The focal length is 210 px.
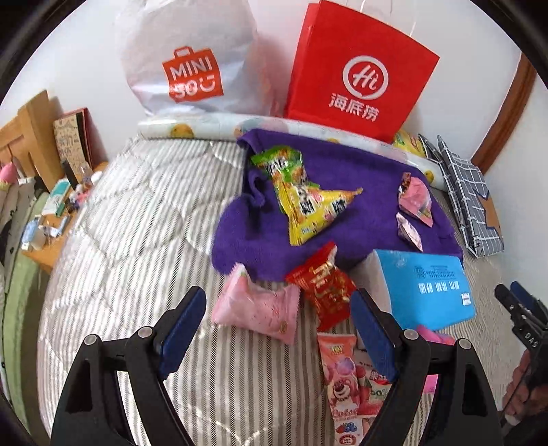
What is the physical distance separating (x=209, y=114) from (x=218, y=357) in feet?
1.08

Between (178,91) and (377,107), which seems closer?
(178,91)

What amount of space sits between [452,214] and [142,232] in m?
0.58

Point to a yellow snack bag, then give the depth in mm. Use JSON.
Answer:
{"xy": [315, 209], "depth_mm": 211}

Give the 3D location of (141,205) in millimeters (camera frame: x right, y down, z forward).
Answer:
(-170, -35, 222)

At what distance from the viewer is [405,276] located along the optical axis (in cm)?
16.3

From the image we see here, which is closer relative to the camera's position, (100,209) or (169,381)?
(169,381)

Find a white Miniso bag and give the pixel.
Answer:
(192,58)

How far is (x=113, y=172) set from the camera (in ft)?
0.79

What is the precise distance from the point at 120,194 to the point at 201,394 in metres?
0.26

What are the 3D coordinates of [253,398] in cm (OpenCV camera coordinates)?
(-2.1, 13.7, 13.6)

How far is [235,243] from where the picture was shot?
0.18m

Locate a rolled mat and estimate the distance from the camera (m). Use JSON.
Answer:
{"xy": [192, 129], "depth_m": 0.283}

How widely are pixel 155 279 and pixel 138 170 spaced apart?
7.13 inches

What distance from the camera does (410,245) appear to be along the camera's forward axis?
0.26 meters

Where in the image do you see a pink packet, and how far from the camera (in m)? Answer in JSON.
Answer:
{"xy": [260, 309], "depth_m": 0.160}

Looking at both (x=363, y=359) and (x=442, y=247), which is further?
(x=442, y=247)

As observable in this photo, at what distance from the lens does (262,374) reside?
15.1 centimetres

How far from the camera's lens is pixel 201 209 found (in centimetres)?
23.7

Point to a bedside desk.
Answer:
(51,220)

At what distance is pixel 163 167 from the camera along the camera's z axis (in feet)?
0.87

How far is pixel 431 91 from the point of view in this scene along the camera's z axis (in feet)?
1.13

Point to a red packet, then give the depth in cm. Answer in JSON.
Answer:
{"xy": [324, 285], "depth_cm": 17.4}
